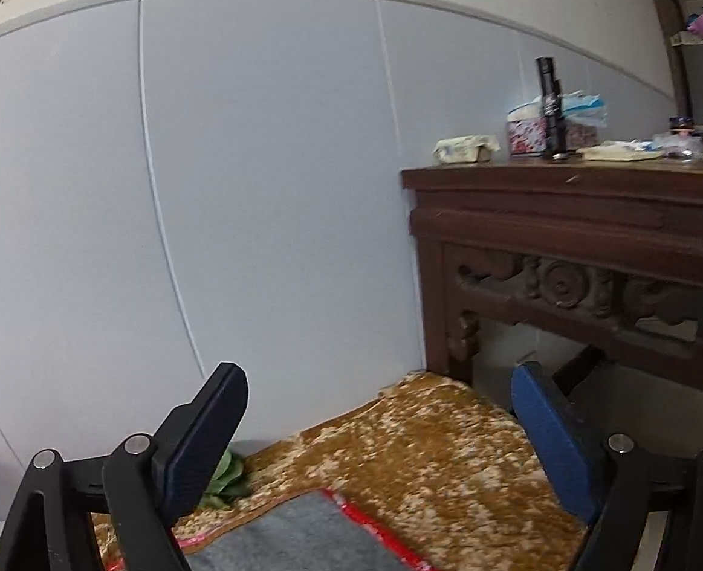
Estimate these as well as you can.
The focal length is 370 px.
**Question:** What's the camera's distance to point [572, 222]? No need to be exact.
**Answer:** 0.38 metres

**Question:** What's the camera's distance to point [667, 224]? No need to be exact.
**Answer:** 0.28 metres

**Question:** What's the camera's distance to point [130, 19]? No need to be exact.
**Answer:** 0.36 metres

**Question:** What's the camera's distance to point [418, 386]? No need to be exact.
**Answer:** 0.66 metres

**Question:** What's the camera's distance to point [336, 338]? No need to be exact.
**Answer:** 0.63 metres

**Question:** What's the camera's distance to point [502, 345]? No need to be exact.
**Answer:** 0.82 metres

